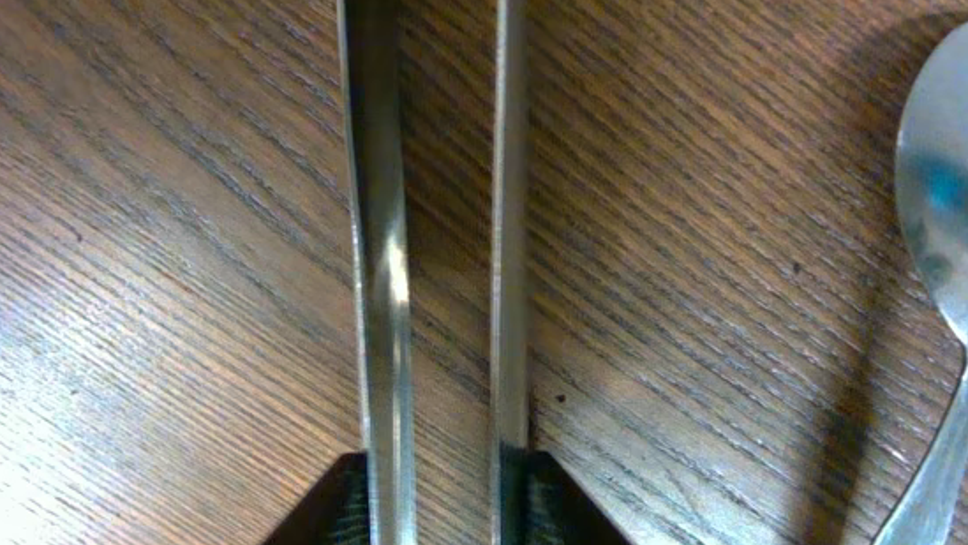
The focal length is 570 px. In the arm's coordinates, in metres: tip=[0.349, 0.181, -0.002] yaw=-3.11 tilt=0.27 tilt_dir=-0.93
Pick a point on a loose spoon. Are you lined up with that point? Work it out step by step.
Loose spoon: pixel (961, 226)
Going straight down, the gripper lands at: (454, 456)
Offset right in the image ≈ 0.071 m
Offset up in the image ≈ 0.045 m
Image right, in the arm's axes = (cos(yaw), sin(yaw)) = (cos(-3.11), sin(-3.11)) = (-1.000, -0.032)
Image up, in the arm's axes = (-sin(yaw), cos(yaw)) = (0.032, -1.000)
Move = offset right × image right + offset up × image up = 0.071 × (-1.000, -0.032) + 0.045 × (0.032, -1.000) = (-0.070, -0.047) m
Goal = tip + move = (0.349, 0.181) + (-0.070, -0.047) = (0.279, 0.134) m
Length of the move = √((-0.070)² + (-0.047)²) = 0.084 m
Lined up (within 0.02 m)? 0.084 ≥ 0.02, so no
